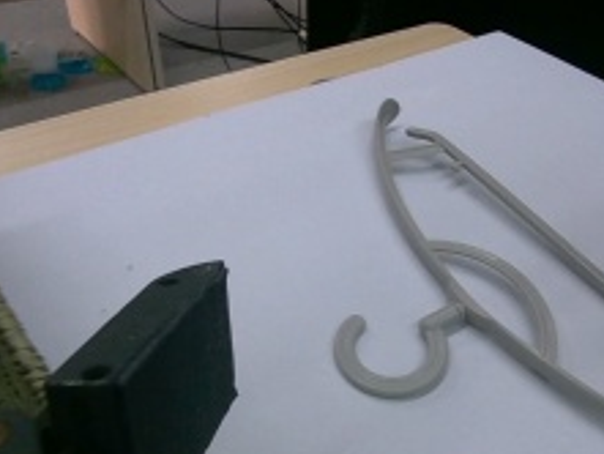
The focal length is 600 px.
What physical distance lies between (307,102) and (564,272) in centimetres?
28.2

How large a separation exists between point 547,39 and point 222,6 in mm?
1455

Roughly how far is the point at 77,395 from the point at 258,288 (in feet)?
1.00

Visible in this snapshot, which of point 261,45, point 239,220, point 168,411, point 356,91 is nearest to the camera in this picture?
point 168,411

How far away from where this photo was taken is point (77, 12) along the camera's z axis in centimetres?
213.7

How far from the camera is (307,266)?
0.39m

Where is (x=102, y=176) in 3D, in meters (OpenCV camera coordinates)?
(-0.143, -0.036, 0.462)

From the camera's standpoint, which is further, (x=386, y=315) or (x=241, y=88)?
(x=241, y=88)

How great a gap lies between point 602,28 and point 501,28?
0.26m

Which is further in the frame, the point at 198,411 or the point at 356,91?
the point at 356,91

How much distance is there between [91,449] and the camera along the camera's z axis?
0.07 meters

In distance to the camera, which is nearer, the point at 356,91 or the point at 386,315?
the point at 386,315

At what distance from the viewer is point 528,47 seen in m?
0.67

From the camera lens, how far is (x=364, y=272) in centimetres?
38.5

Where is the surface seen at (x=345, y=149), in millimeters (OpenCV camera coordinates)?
(37, -64, 496)

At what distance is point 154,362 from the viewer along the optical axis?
7.5 cm

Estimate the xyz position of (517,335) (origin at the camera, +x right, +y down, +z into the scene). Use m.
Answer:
(0.131, 0.066, 0.344)

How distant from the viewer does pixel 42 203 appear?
43.4 cm

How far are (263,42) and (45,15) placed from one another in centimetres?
79.6

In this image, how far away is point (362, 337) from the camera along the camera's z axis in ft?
1.13

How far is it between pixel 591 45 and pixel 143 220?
39.72 inches

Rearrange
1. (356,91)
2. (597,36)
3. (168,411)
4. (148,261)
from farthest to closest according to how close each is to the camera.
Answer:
(597,36), (356,91), (148,261), (168,411)

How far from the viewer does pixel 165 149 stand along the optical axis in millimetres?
491
